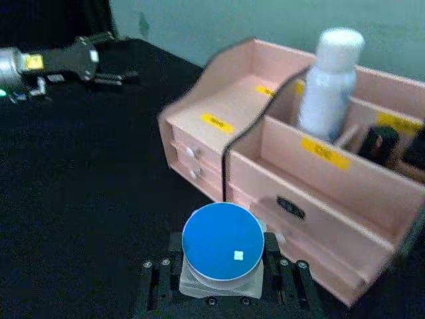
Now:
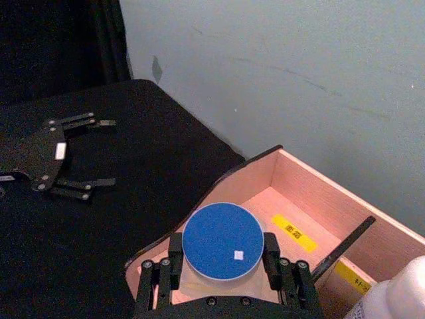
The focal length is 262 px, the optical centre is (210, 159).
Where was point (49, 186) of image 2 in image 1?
[91, 78]
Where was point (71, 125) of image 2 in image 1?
[97, 41]
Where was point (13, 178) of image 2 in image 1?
[62, 77]
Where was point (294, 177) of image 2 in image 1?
[267, 57]
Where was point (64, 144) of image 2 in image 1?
[95, 52]
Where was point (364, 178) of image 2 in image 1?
hidden
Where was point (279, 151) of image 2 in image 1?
[255, 41]
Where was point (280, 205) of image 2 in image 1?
[260, 82]
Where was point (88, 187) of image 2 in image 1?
[119, 77]
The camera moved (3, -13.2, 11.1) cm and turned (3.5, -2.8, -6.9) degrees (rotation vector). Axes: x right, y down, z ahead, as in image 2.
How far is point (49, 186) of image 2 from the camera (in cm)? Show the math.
In image 1: (91, 78)
Lens distortion: small
With the camera's turn undone = (91, 78) rotated by (-3.5, 2.8, 6.9) degrees = (117, 84)
Shift in y = 84 - 186 = -102 px
Pixels from centre = 84 - 159 = -75 px
Depth = (focal length × move down - pixels from centre × move ahead) / shift = (262 × (-13.2) - (-75) × 11.1) / (-102) = (-3458.4 - (-832.5)) / (-102) = -2625.9 / (-102) = 25.7 cm
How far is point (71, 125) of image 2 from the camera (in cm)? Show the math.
In image 1: (97, 41)
Lens distortion: small
With the camera's turn undone = (97, 41) rotated by (-3.5, 2.8, 6.9) degrees = (128, 50)
Shift in y = 50 - 125 = -75 px
Pixels from centre = 50 - 159 = -109 px
Depth = (focal length × move down - pixels from centre × move ahead) / shift = (262 × (-13.2) - (-109) × 11.1) / (-75) = (-3458.4 - (-1209.9)) / (-75) = -2248.5 / (-75) = 30.0 cm
